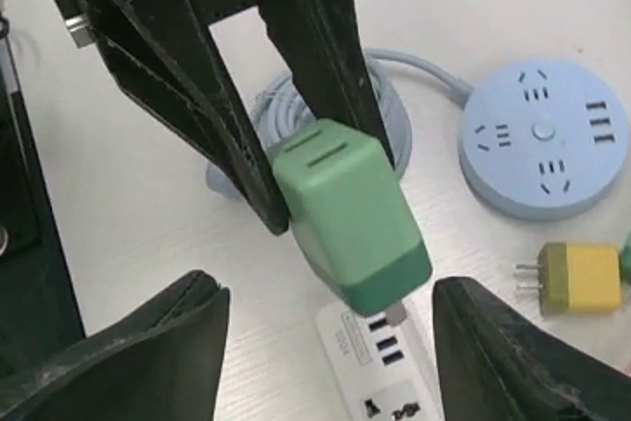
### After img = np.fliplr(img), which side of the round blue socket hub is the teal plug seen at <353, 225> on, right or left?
right

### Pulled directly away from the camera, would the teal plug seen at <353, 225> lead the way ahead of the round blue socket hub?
no

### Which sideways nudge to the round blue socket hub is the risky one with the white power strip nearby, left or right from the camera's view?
left

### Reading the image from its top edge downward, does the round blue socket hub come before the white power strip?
yes

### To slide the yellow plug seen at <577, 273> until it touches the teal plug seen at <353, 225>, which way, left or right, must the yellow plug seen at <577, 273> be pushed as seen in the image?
left

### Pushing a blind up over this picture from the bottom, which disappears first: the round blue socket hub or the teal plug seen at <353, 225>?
the teal plug

